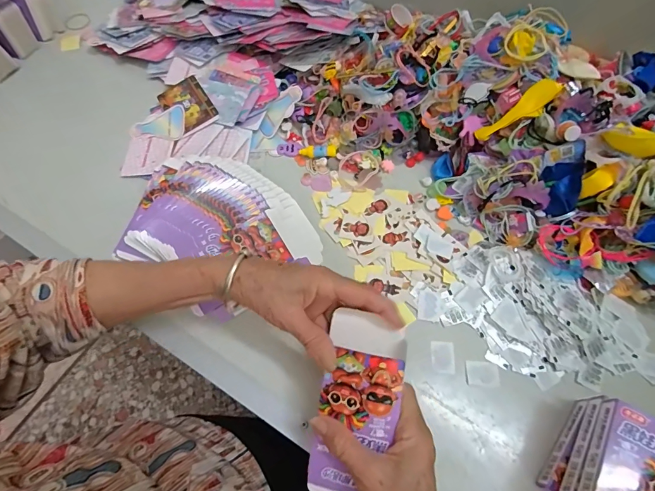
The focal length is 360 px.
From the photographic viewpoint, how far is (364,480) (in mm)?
261

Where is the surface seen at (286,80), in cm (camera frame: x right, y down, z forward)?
(-6.0, -23.9, 52.6)

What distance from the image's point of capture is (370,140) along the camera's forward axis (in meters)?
0.486

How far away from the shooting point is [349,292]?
0.991 ft

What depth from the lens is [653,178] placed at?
1.178ft

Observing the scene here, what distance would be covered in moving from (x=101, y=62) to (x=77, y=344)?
19.38 inches

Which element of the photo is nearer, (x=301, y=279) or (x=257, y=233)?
(x=301, y=279)

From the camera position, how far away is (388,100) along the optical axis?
1.575 ft

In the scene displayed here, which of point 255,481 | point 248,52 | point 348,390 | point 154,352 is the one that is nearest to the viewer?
point 348,390

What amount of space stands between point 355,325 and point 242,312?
5.50 inches

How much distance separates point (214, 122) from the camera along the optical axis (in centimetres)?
50.3

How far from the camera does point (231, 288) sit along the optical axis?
30.1cm

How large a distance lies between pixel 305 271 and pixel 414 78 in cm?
32.3

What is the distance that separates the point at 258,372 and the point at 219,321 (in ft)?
0.225

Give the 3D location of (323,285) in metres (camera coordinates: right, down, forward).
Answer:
(-0.003, 0.033, 0.302)

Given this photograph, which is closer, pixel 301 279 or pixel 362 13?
pixel 301 279

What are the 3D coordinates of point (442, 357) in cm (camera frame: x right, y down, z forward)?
(11.7, 11.4, 37.1)

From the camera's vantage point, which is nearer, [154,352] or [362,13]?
[362,13]

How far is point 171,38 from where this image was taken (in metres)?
0.561

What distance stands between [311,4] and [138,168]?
1.133ft

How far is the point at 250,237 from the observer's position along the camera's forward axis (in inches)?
15.80

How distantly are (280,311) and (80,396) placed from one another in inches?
37.52

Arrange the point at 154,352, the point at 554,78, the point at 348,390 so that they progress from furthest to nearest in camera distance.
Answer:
the point at 154,352 → the point at 554,78 → the point at 348,390
